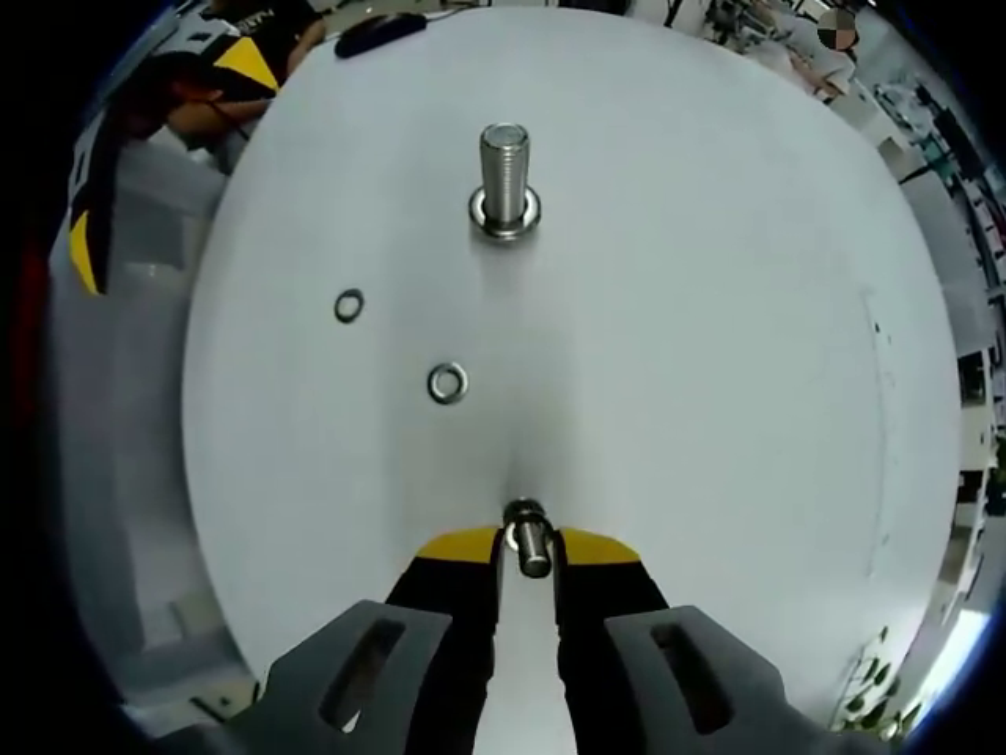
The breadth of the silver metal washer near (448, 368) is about 0.7 inches.
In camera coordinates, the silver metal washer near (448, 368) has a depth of 6.1 inches.
